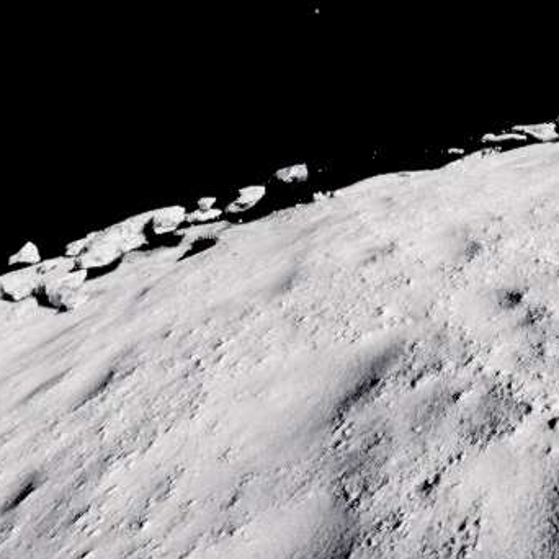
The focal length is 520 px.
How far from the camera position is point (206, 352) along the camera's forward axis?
554cm

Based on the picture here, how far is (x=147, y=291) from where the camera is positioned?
8.61 m

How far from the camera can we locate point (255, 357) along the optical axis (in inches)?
197

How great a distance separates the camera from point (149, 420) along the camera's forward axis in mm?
4796

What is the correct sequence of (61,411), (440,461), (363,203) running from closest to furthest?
(440,461), (61,411), (363,203)

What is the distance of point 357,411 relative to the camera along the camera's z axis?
3.70 m

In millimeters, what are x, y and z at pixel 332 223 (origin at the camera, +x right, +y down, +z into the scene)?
(824, -882, 7831)

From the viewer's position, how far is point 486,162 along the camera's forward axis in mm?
8648

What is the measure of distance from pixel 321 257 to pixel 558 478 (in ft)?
14.9

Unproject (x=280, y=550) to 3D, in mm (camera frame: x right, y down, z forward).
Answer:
(27, 1236, 2750)

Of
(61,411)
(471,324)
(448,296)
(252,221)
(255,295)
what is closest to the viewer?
(471,324)

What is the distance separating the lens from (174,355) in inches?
229

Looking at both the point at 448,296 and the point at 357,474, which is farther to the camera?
the point at 448,296

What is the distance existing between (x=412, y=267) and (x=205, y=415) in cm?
250

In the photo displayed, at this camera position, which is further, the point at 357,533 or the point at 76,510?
the point at 76,510

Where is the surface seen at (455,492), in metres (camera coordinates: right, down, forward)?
(0.81, 0.94, 2.52)

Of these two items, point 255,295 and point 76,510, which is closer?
point 76,510

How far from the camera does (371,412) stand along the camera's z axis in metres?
3.59

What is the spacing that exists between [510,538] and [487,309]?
230 cm

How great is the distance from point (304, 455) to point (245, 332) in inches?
87.6

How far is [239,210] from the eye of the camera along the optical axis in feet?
32.8

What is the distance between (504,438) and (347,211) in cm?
580

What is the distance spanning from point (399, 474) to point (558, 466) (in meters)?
0.78
